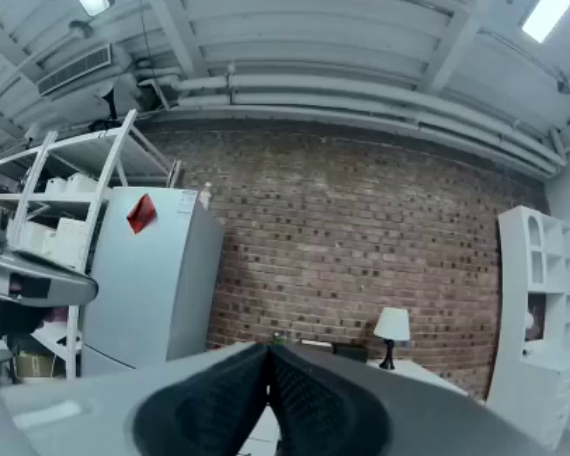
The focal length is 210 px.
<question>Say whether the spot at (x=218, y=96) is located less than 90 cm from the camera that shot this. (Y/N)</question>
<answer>N.</answer>
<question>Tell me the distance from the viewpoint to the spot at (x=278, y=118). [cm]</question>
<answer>Around 185.5 cm.</answer>
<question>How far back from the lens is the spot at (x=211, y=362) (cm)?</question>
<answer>Close to 7.7 cm.</answer>
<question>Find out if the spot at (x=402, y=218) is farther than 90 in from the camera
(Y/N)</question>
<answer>N.</answer>
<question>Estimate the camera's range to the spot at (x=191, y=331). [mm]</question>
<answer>1022 mm, roughly.</answer>
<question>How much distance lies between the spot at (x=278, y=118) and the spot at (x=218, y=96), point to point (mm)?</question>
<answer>The distance is about 570 mm.</answer>
